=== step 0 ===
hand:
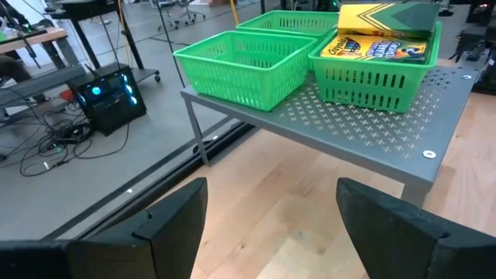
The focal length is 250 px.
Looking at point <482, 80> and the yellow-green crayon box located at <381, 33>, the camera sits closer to the yellow-green crayon box located at <381, 33>.
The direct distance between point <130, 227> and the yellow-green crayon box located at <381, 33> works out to 32 centimeters.
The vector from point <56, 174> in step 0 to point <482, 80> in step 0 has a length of 235 centimeters.
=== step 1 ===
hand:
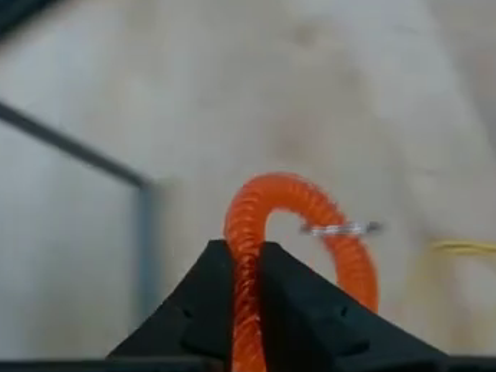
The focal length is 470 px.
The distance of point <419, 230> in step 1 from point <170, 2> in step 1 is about 30 centimeters.
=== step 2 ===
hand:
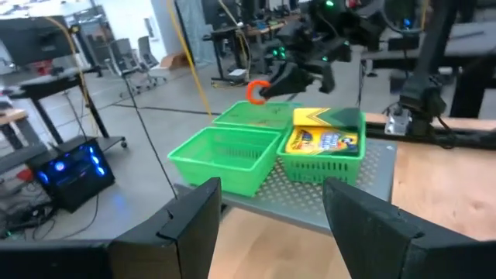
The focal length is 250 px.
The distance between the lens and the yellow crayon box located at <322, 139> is 37 centimeters.
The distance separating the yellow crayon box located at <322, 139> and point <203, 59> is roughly 583 centimeters.
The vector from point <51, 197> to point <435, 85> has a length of 266 centimeters.
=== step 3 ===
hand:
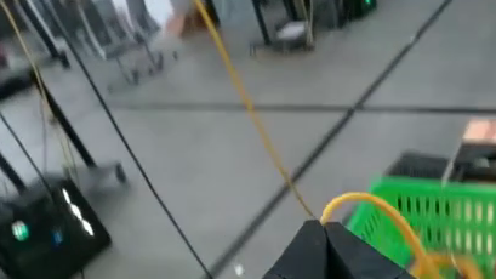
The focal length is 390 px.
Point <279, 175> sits 230 centimeters from the camera.
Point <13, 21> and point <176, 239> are 151 centimeters apart.
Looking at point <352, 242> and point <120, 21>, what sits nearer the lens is point <352, 242>.
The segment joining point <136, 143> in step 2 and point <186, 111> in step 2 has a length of 94 centimeters.
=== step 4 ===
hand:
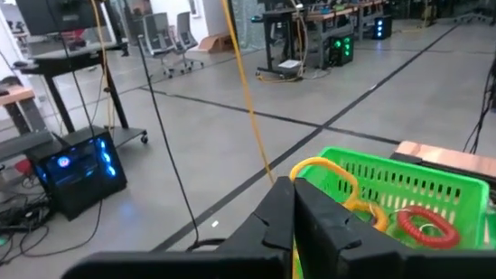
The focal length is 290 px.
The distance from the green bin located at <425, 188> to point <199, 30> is 612 centimeters.
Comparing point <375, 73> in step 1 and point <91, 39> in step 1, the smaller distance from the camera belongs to point <375, 73> in step 1.
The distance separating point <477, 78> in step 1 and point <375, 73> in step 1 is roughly 5 centimeters.
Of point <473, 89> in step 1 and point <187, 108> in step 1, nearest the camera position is point <473, 89> in step 1.
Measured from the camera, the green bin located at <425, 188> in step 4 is 27 centimeters away.
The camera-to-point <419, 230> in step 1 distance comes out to 24 centimeters.
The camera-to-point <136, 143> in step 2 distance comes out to 306 centimeters.
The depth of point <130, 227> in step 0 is 6 centimeters.
